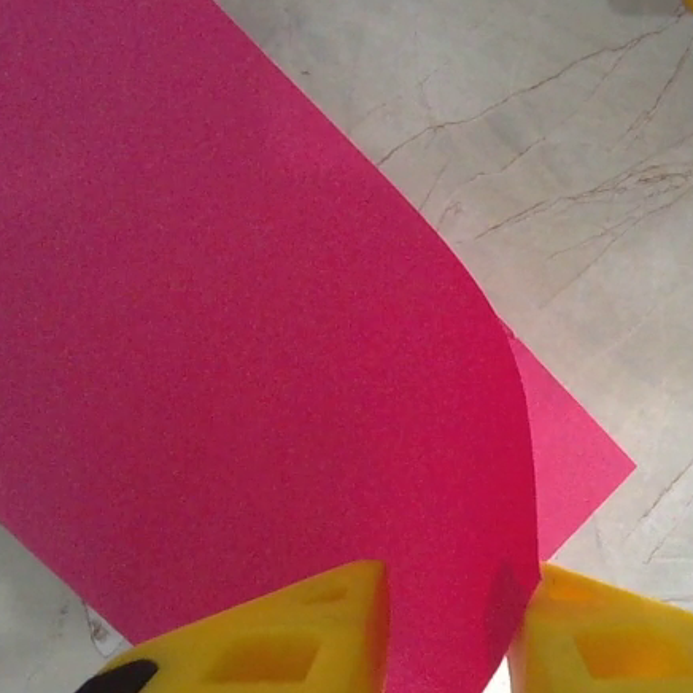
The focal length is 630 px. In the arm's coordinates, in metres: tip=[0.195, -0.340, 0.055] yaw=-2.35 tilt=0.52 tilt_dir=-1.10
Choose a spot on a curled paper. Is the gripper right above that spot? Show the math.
Curled paper: pixel (228, 325)
Spot straight below the gripper: (415, 540)
Gap right in the image ≈ -0.037 m
Gap up in the image ≈ 0.043 m
Image right, in the arm's axes = (cos(yaw), sin(yaw)) = (cos(-2.35), sin(-2.35)) = (-0.703, -0.711)
Image up, in the arm's axes = (-sin(yaw), cos(yaw)) = (0.711, -0.703)
Move = gap right · image right + gap up · image up = -0.037 · (-0.703, -0.711) + 0.043 · (0.711, -0.703) = (0.057, -0.004) m
Target = tip + move = (0.195, -0.340) + (0.057, -0.004) = (0.252, -0.344) m
Distance to move = √(0.057² + (-0.004)²) = 0.057 m
Lined up (within 0.02 m)? 0.057 ≥ 0.02, so no
